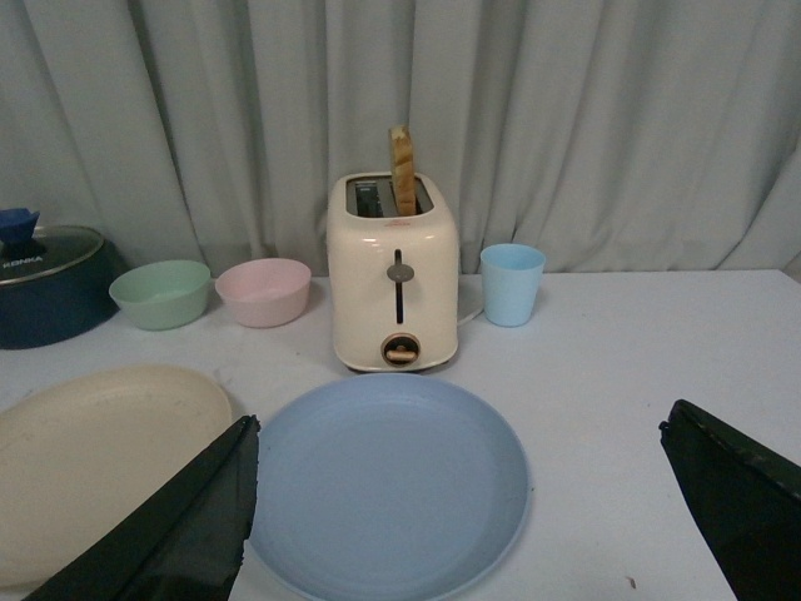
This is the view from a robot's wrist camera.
Query: To center the beige plate at column 95, row 457 on the gripper's axis, what sideways and vertical motion is required? Report lengths in inches.
Result: left by 10.7 inches, down by 10.0 inches
Query: What's the horizontal offset of the blue plate at column 387, row 483 from the tool tip in this view? Report lengths in inches.
Result: left by 0.8 inches
Query: How far must the end effector move forward until its tips are level with the blue plate at column 387, row 483? Report lengths in inches.
Result: 7.9 inches
Query: what's the forward distance to the beige plate at column 95, row 457 from the fingertips along the approach axis
Report lengths in inches.
Result: 8.9 inches
Query: Relative to the claw's center line in the wrist camera, how far up or down is the blue plate at column 387, row 483? Report lengths in inches.
Result: down by 10.0 inches
